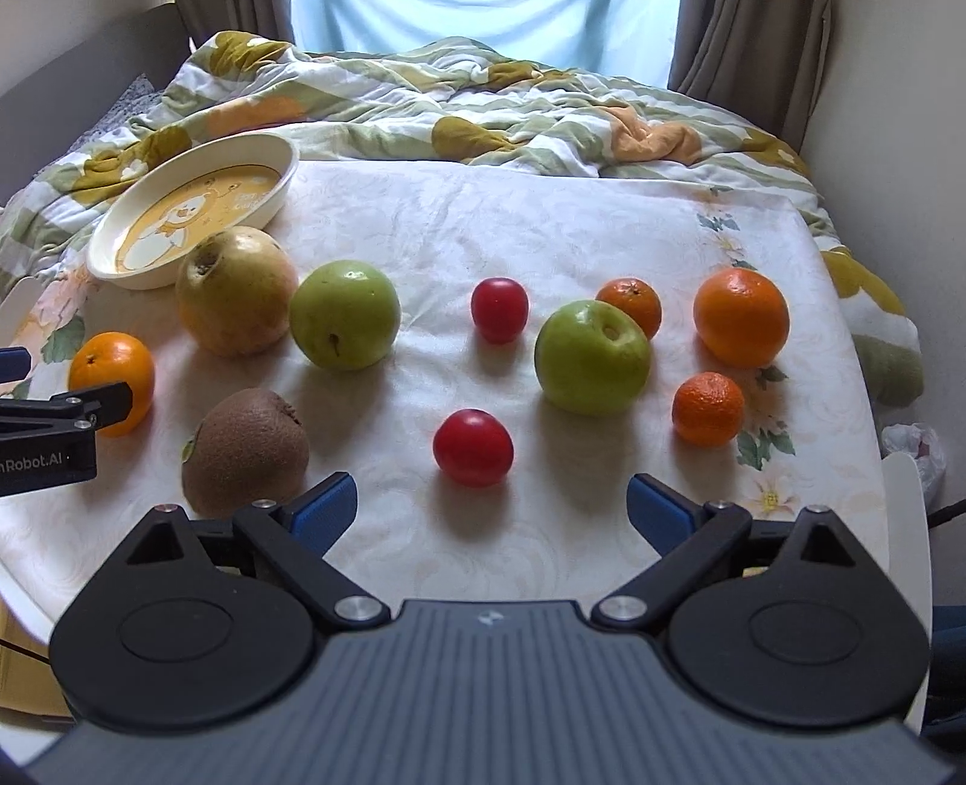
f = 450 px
- Looking at the picture, what's the actual width of the red cherry tomato near (473, 447) in centimeters?
- Something like 3.3 cm.
- Which one is closer up, the red cherry tomato near (473, 447) or the larger orange fruit near (741, 317)?
- The red cherry tomato is closest.
